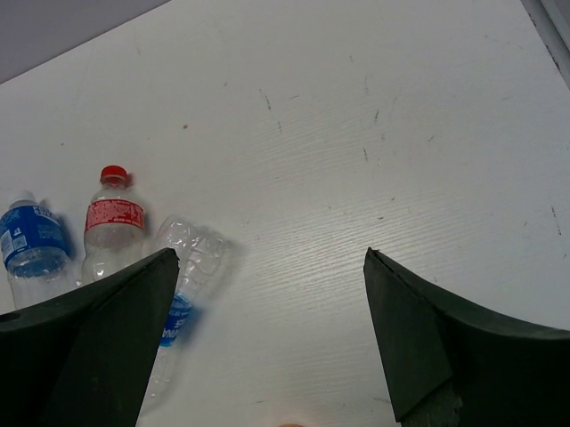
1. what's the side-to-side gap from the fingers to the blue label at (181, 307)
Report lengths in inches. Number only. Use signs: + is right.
-3.8
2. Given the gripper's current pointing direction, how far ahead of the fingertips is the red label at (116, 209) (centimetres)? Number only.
16.6
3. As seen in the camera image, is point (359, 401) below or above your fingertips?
Below.
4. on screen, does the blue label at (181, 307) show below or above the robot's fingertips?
Below.
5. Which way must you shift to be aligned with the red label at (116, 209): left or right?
left
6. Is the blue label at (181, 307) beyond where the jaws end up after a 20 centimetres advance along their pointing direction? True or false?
False.
